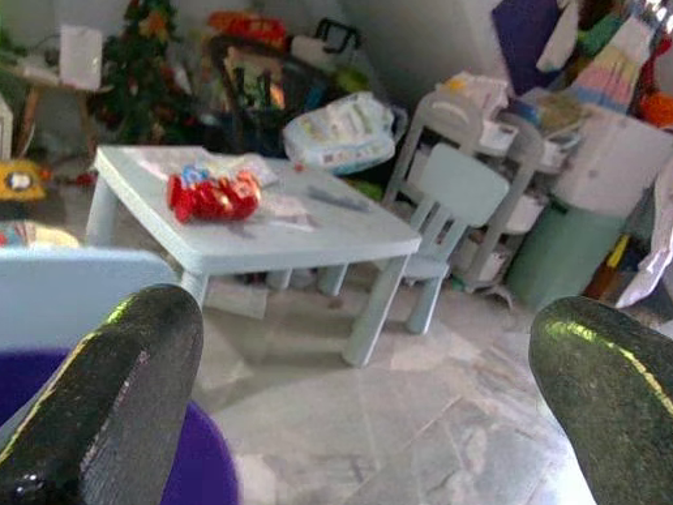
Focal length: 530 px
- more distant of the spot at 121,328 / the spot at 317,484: the spot at 317,484
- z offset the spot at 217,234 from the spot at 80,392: 0.995 m
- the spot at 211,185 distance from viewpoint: 1.072 m
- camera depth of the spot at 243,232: 1.104 m
